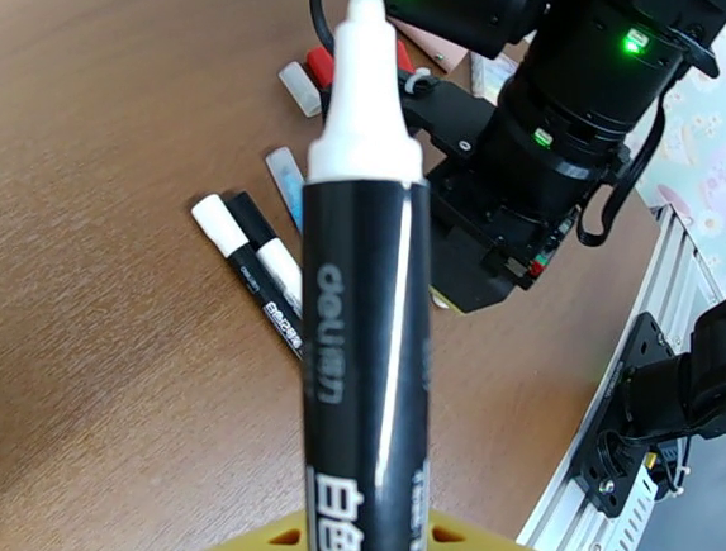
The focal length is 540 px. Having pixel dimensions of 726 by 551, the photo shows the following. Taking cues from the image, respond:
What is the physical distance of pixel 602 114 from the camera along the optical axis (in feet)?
0.583

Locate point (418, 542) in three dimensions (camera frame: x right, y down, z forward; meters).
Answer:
(0.006, 0.031, 0.055)

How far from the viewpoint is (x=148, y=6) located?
0.984ft

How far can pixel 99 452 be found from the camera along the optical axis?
0.684ft

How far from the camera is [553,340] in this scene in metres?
0.379

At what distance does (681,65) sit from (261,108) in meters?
0.243

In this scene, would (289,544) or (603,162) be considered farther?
(603,162)

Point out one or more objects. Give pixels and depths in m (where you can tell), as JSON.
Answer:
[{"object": "loose clear cap", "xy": [299, 89]}, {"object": "black pen", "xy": [364, 365], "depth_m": 0.052}]

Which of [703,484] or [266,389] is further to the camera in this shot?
[703,484]

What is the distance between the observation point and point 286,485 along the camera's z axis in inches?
9.73

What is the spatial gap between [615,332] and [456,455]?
211 mm

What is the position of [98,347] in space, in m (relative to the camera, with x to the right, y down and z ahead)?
(-0.123, 0.034, 0.225)

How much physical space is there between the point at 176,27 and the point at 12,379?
238 millimetres

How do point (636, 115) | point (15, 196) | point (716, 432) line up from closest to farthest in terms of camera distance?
point (636, 115), point (15, 196), point (716, 432)

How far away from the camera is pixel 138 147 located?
268mm

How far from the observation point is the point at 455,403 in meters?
0.315

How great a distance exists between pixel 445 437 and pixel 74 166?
10.11 inches

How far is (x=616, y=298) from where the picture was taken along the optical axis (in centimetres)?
44.4
